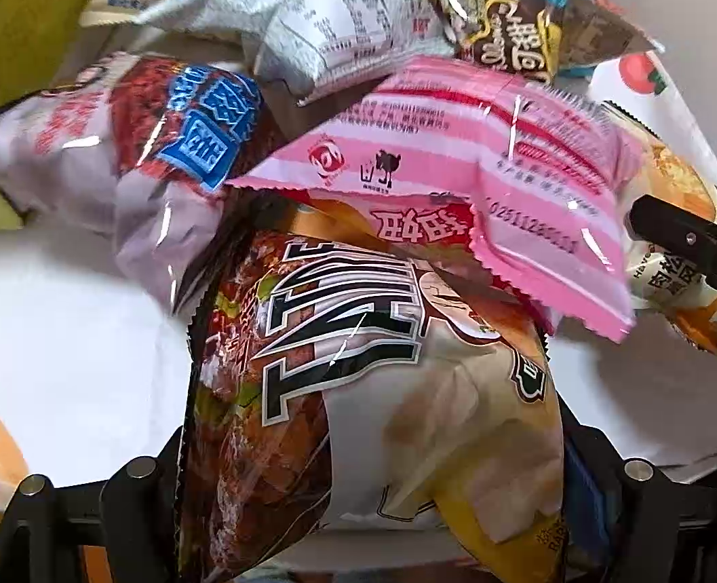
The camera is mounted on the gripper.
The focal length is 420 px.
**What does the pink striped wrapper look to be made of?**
Thin glossy plastic film

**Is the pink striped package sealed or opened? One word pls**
Sealed

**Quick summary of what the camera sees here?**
Several colourful packaged snacks piled on a white surface, with black gripper parts at the edges of the view.

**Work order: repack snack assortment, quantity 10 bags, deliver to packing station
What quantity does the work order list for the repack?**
10 bags

**Checking: how far is the point at (248, 374) from the point at (685, 216), in inches? Number only.**
6

